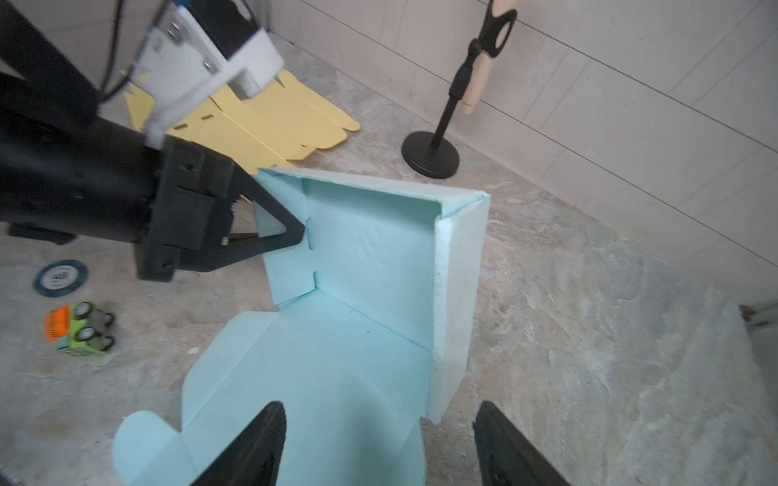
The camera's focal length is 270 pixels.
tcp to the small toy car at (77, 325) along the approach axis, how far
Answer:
Roughly 5.2 in.
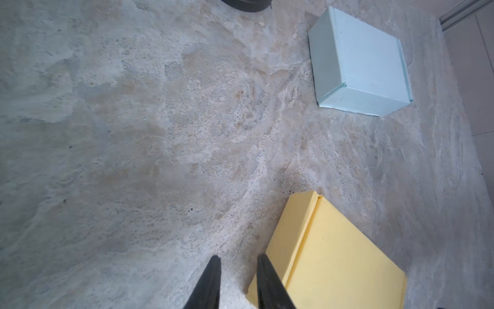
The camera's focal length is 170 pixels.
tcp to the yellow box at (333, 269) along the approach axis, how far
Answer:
Roughly 1.4 in.
